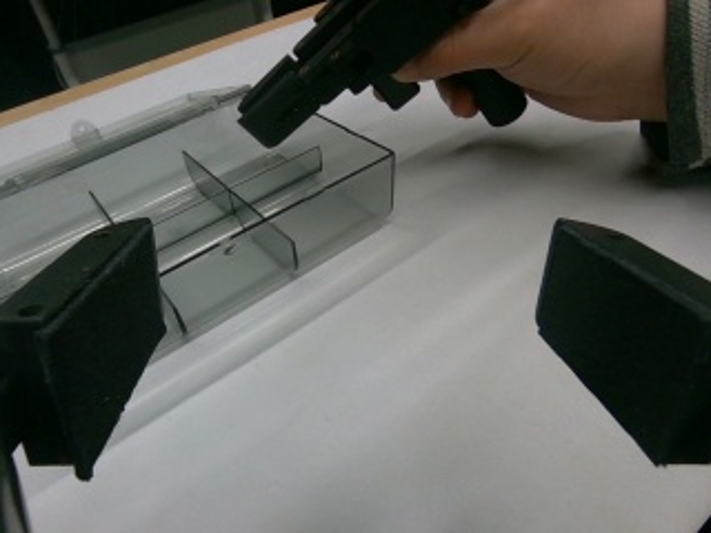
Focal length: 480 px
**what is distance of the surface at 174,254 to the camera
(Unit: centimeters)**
25.3 centimeters.

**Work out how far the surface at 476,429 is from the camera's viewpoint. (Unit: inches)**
7.0 inches.

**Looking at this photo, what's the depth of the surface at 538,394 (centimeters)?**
18.6 centimeters.

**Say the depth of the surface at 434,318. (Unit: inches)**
8.5 inches.

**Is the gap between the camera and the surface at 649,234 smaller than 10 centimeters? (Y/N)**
N.

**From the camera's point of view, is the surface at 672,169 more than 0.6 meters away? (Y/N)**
N.

